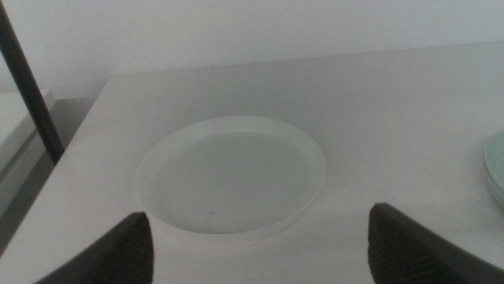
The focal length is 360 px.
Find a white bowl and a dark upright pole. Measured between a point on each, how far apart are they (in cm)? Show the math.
White bowl: at (227, 178), depth ≈ 36.3 cm
Dark upright pole: at (27, 79), depth ≈ 38.2 cm
Offset in the image plane ≈ 23.9 cm
Depth offset = 38.2 − 36.3 = 1.9 cm
Distance = √(offset in the image plane² + depth offset²) = √(23.9² + 1.9²) = 24.0 cm
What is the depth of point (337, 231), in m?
0.30
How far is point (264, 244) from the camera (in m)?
0.29
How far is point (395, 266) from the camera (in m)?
0.10
